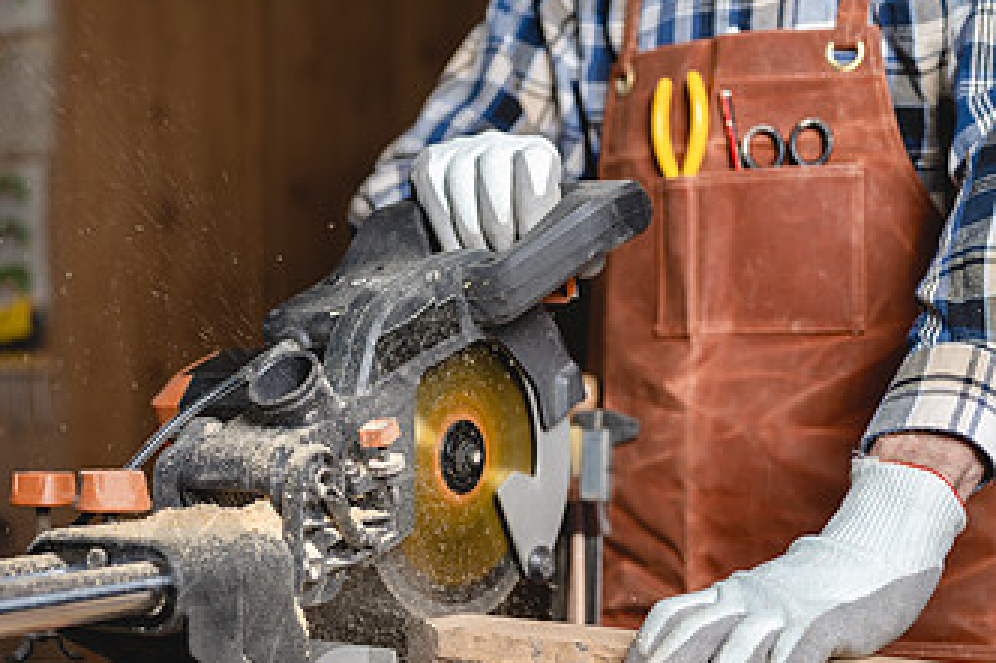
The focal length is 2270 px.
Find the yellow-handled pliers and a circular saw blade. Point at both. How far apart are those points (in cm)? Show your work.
Yellow-handled pliers: at (691, 127), depth ≈ 170.9 cm
Circular saw blade: at (463, 487), depth ≈ 143.9 cm
Offset across the image ≈ 32.5 cm
Depth offset = 170.9 - 143.9 = 27.0 cm
Total distance = √(offset across the image² + depth offset²) = √(32.5² + 27.0²) = 42.3 cm
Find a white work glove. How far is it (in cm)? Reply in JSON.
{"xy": [793, 613], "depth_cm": 131.0}
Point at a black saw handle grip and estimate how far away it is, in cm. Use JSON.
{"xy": [556, 247], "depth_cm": 144.9}
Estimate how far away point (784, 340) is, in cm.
170.1
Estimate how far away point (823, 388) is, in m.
1.69
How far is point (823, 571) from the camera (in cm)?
134.4
